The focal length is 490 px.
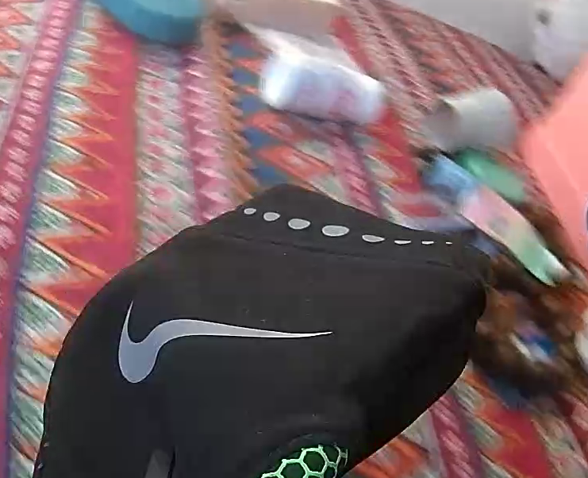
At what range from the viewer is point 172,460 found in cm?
9.2

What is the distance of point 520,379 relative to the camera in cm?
26.0

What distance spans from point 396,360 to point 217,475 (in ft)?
0.141

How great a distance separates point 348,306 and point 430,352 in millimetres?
21

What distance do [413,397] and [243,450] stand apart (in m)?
0.040

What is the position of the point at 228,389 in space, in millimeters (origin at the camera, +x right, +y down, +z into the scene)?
(-13, 30, 96)

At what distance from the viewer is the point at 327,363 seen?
3.80 inches

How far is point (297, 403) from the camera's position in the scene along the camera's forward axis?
90 millimetres

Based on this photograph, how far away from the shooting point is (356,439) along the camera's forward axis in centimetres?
8.8

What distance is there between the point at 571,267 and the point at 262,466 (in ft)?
1.129

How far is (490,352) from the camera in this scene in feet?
0.854

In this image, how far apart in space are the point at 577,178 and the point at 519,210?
0.074 m

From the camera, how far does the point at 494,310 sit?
277 mm

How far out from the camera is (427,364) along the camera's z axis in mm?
105

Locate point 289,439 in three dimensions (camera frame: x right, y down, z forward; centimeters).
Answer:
(0.0, 3.6, 8.5)

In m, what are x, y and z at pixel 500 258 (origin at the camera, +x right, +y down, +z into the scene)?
(0.134, 0.009, 0.301)

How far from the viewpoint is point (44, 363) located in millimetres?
183
